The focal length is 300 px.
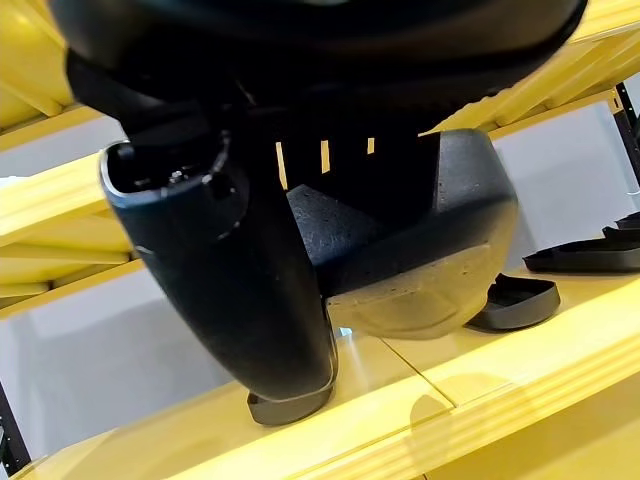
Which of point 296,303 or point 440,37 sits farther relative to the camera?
point 296,303

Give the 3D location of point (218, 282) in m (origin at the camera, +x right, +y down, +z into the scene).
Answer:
(-0.019, 0.006, 0.057)

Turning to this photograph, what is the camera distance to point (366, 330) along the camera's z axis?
9.9cm

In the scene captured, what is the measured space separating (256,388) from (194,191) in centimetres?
5.4

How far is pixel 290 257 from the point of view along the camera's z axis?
0.211 feet

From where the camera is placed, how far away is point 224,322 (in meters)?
0.062

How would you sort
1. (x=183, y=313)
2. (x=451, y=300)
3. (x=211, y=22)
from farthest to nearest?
(x=451, y=300) → (x=183, y=313) → (x=211, y=22)

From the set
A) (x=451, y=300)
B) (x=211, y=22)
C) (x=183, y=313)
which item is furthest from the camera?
(x=451, y=300)

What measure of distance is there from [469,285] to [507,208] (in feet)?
0.082

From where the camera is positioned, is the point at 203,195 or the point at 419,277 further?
the point at 419,277

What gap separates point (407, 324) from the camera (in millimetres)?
100

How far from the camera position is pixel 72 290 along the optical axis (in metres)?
0.507

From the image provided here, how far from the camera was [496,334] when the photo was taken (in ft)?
1.117

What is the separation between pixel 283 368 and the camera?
0.074 m

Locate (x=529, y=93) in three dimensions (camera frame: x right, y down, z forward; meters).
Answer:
(0.329, -0.244, 0.475)

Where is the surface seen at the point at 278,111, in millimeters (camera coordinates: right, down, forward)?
(-8, -25, 55)

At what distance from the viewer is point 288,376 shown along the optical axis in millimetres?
76

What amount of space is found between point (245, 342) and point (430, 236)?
0.051 meters

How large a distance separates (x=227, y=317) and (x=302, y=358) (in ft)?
0.076

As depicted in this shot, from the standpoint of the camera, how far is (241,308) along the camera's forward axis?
0.200 ft

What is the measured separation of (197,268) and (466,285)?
2.96 inches

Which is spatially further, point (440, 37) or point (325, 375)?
point (325, 375)

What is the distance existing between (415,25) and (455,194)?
0.151 ft
